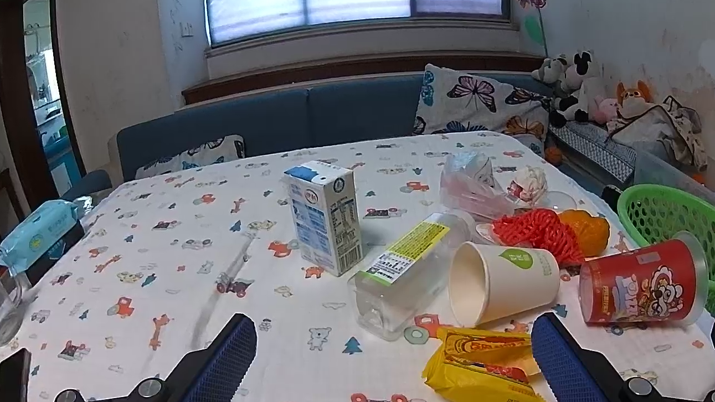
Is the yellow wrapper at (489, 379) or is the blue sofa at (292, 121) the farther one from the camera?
blue sofa

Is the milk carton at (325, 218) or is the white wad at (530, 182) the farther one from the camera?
white wad

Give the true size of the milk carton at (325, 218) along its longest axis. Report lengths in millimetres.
122

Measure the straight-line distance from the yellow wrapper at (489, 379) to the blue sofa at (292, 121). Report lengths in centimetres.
140.5

